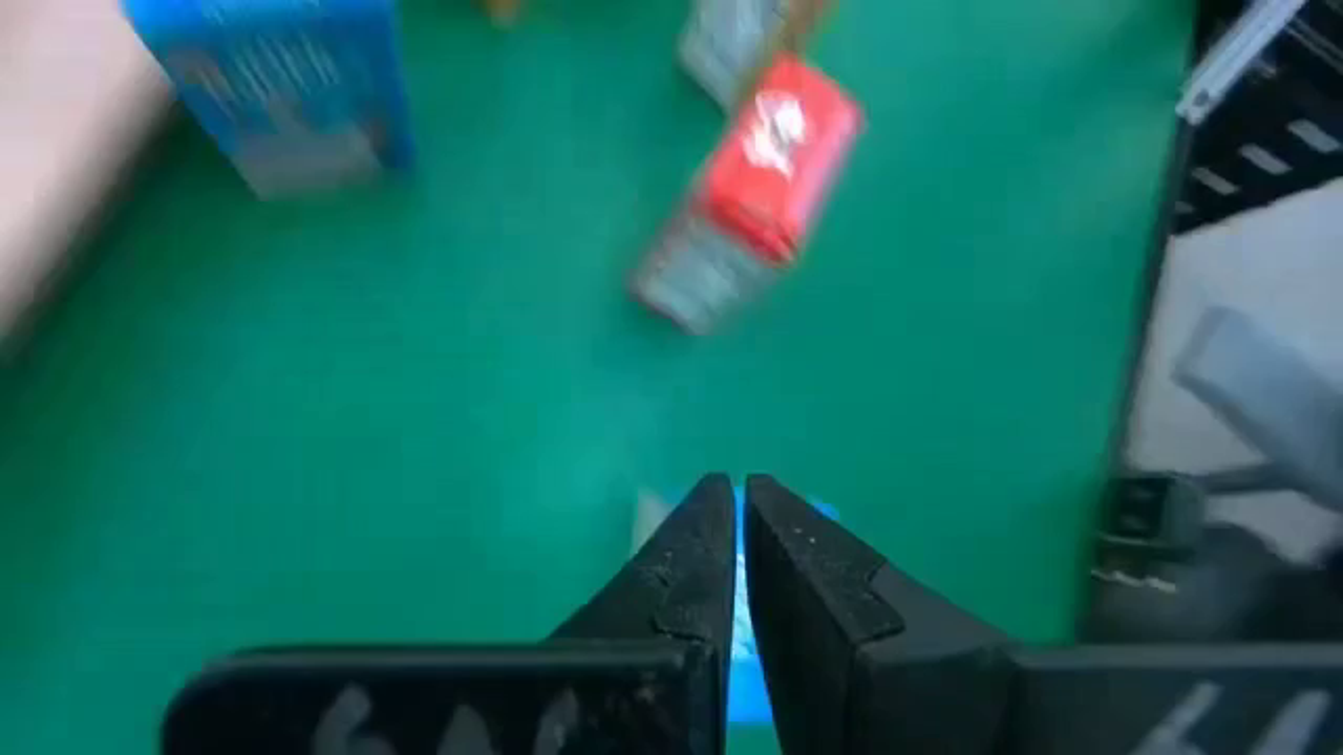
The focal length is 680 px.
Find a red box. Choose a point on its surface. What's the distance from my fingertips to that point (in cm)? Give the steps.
Where the fingertips would meet: pixel (740, 503), depth ≈ 11.0 cm
Red box: pixel (735, 240), depth ≈ 25.5 cm
Ahead = object depth - fingertip depth = 25.5 - 11.0 = 14.5 cm
Right of the fingertips ≈ 1.2 cm
Down from the fingertips ≈ -7.3 cm
Distance = √(ahead² + right² + down²) = √(14.5² + 1.2² + (-7.3)²) = 16.3 cm
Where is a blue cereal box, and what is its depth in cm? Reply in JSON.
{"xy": [282, 66], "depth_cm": 23.1}
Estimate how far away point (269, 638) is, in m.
0.28
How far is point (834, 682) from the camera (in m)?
0.06
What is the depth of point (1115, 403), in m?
0.44
